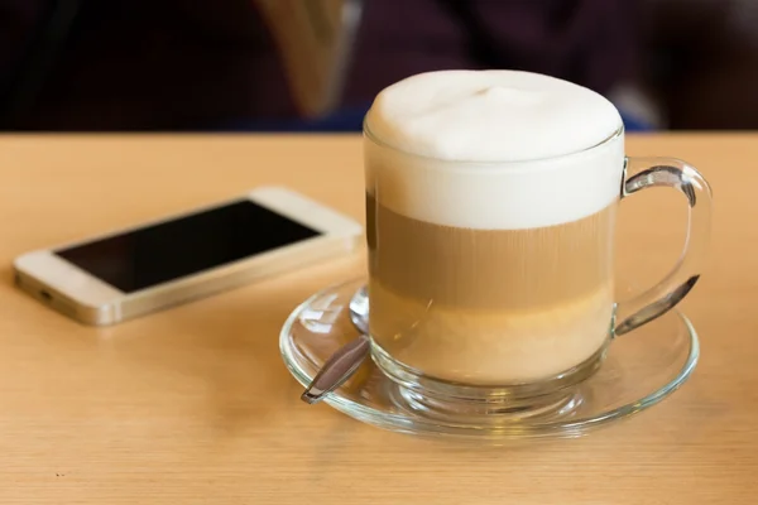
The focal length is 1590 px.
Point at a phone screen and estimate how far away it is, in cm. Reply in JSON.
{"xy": [186, 245], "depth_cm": 62.1}
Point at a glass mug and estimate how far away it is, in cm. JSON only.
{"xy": [508, 268], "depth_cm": 47.9}
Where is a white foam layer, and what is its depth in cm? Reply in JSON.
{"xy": [492, 149], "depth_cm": 46.4}
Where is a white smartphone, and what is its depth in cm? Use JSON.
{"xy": [186, 255], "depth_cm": 61.2}
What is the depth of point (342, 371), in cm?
50.6
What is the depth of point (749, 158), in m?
0.740
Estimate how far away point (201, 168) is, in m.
0.732
